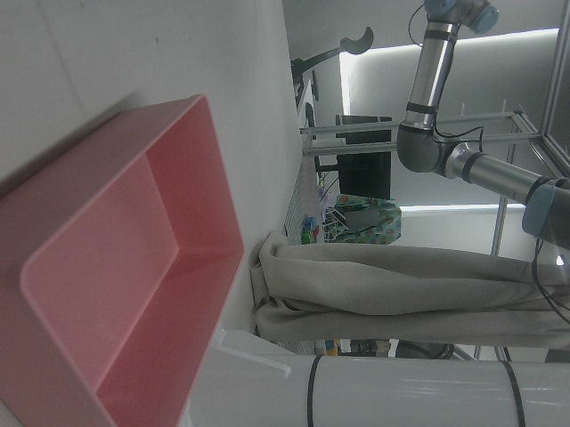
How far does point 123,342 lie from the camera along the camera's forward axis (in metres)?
0.48

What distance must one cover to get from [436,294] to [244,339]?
0.46 metres

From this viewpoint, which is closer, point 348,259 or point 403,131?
point 348,259

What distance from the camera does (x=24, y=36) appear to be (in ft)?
1.16

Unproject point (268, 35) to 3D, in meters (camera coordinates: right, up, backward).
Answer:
(-0.055, 0.524, -1.219)

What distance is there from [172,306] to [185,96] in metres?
0.34

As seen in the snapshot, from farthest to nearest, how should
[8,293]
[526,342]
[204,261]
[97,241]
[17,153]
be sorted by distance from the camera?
[526,342]
[204,261]
[97,241]
[17,153]
[8,293]

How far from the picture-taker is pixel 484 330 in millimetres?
891

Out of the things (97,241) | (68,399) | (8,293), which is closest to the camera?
(8,293)

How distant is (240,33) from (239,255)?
60.9 centimetres

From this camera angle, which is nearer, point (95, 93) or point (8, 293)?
point (8, 293)

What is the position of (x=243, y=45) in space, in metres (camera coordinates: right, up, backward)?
(-0.103, 0.394, -0.976)

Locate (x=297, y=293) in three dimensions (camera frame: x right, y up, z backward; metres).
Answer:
(0.023, -0.186, -0.932)

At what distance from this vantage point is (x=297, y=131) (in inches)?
64.15

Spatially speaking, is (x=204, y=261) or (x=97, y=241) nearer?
(x=97, y=241)

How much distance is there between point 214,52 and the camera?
0.79 meters

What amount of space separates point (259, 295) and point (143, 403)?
0.57 meters

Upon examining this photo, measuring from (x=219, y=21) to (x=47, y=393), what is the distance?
2.434ft

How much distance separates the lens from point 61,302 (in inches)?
15.24

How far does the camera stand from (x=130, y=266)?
1.630 feet

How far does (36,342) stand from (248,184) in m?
0.73

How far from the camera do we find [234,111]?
2.931 feet

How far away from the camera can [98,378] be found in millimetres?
433
